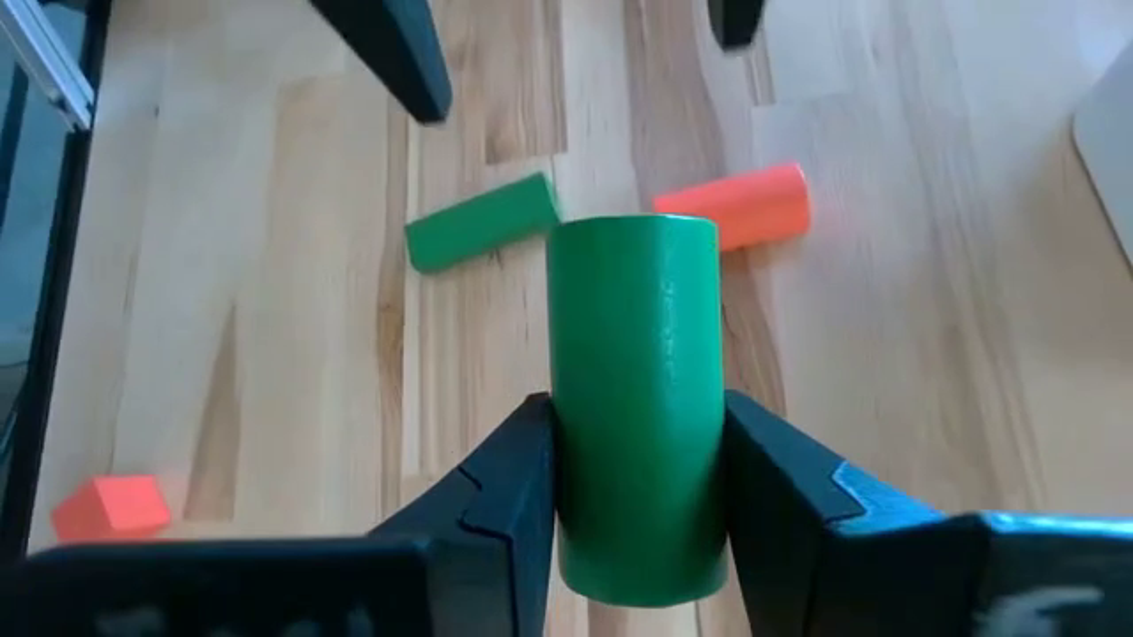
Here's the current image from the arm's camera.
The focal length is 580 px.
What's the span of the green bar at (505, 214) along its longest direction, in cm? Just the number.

7.6

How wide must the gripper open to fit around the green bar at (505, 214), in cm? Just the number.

2.6

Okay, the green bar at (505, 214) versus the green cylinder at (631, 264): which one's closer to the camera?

green cylinder

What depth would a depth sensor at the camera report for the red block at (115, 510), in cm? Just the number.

27.2

